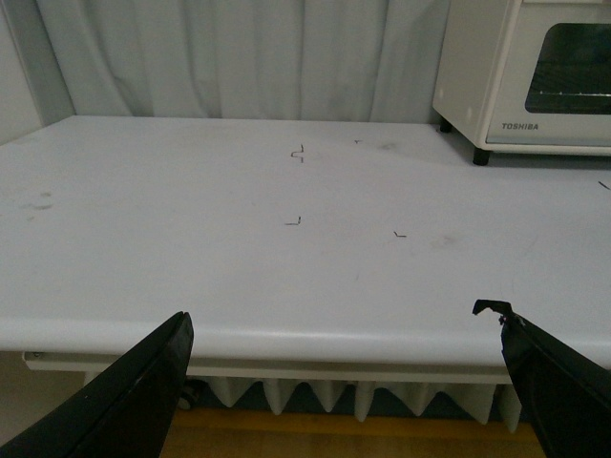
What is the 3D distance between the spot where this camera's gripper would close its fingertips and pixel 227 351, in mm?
184

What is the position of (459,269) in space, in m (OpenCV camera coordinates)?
(0.135, 0.031, 0.333)

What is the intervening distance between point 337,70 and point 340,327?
50.1 cm

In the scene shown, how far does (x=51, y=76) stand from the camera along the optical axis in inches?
25.51

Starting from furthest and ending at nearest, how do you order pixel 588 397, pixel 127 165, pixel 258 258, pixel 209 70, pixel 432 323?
1. pixel 209 70
2. pixel 127 165
3. pixel 258 258
4. pixel 432 323
5. pixel 588 397

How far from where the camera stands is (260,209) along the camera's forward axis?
0.420 meters

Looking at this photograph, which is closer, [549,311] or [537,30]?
[549,311]

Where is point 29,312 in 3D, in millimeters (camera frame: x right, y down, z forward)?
(-204, 58, 279)

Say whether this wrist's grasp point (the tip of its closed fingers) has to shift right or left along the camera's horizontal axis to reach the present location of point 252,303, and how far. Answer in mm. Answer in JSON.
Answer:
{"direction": "left", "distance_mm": 49}

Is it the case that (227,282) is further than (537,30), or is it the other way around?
(537,30)

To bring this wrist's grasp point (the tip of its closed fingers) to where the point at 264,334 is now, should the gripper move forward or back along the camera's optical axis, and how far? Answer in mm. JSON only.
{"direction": "forward", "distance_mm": 165}

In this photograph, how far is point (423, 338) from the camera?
0.873ft

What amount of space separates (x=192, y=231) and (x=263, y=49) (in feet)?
1.269

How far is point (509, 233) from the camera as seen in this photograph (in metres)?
0.380

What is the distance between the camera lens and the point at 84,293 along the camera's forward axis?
0.299 meters

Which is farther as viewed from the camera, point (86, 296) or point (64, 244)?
point (64, 244)

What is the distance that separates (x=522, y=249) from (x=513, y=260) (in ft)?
0.070

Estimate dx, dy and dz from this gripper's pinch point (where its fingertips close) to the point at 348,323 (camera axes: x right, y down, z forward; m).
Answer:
(0.023, 0.043, 0.174)

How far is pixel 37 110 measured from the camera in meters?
0.632

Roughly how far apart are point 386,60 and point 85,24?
0.486m

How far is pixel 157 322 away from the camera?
0.273 metres

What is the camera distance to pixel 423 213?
0.417 metres

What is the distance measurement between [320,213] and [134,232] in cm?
19.1

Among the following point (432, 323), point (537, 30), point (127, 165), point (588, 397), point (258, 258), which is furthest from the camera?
point (127, 165)

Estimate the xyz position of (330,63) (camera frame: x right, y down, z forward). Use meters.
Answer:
(0.043, -0.284, 0.630)

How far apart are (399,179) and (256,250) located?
0.759ft

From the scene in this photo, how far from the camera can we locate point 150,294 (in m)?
0.300
